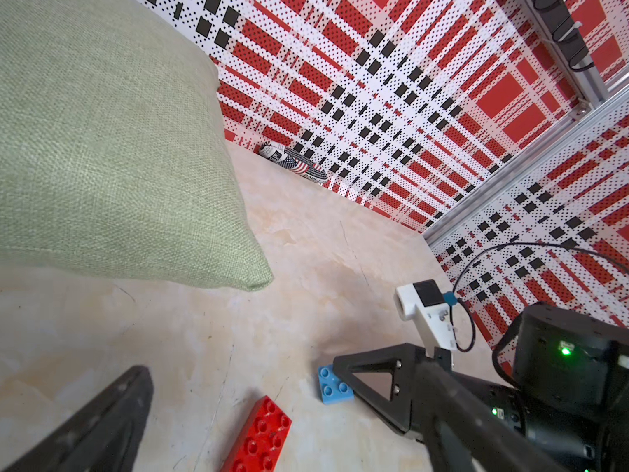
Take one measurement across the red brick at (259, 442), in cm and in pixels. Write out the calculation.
Actual size ~ 3.7 cm
Edge pixels: (240, 432), (280, 453)
Size in the image = sqrt((280 - 240)**2 + (453 - 432)**2) = 45 px
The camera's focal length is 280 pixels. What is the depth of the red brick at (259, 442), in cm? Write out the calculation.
Distance = focal length * actual size / size in the image = 280 * 3.7 / 45 = 23.0 cm
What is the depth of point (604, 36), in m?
0.517
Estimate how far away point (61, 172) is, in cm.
15.3
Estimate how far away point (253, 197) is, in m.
0.462
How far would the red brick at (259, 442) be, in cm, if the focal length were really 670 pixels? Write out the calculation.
Distance = focal length * actual size / size in the image = 670 * 3.7 / 45 = 55.1 cm
